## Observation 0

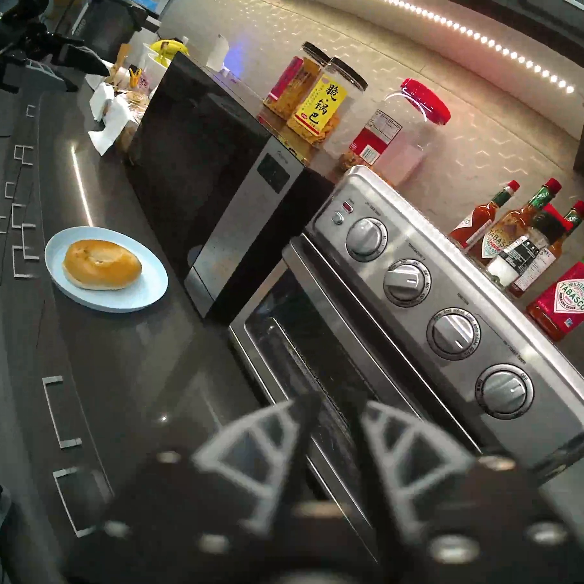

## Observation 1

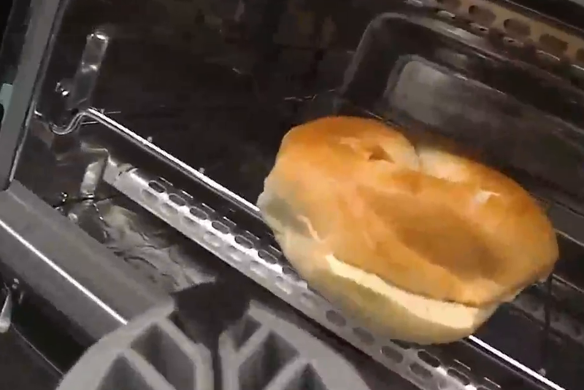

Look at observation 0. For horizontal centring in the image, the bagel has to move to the right.
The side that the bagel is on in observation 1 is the right.
